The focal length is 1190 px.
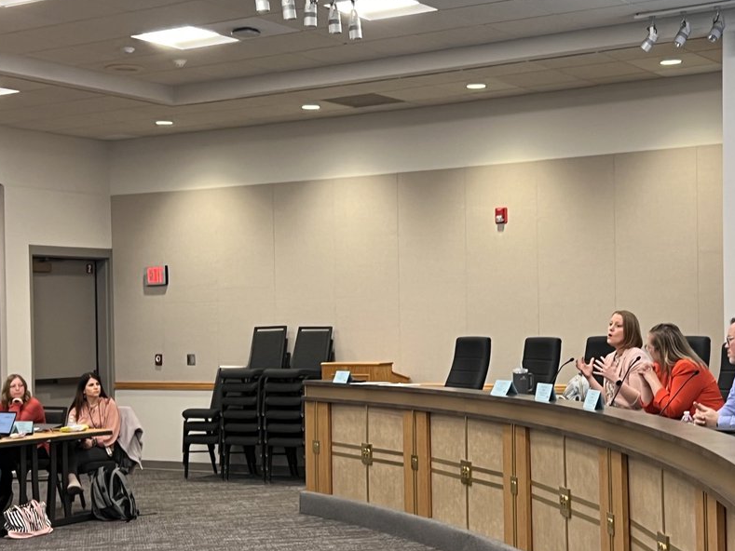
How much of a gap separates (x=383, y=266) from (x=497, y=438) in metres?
4.91

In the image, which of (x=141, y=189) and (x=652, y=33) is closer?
(x=652, y=33)

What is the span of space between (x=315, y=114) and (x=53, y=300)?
356 centimetres

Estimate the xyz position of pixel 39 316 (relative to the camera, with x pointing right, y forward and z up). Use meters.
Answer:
(-3.44, 12.71, -0.44)

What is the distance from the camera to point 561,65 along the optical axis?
9.44 meters

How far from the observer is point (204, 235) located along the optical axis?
41.8ft

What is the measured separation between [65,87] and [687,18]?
5.17 m

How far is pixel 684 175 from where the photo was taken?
9.84 metres

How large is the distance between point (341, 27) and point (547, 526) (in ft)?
12.6

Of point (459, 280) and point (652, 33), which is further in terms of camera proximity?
point (459, 280)

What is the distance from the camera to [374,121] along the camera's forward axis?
459 inches

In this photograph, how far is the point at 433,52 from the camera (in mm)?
9619

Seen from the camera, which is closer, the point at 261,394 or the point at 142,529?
the point at 142,529

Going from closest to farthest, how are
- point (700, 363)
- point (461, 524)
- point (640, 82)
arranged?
point (700, 363), point (461, 524), point (640, 82)

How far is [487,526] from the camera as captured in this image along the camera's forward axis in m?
6.89

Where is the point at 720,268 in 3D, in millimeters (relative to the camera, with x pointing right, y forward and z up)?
(2903, 9631, 60)

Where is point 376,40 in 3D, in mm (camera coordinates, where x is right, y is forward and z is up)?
(75, 9146, 1791)

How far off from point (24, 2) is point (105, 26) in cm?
77

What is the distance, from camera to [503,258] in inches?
424

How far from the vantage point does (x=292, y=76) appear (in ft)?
33.8

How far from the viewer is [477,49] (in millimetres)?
9371

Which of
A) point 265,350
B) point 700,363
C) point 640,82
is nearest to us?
point 700,363

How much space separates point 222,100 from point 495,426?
5.16 m
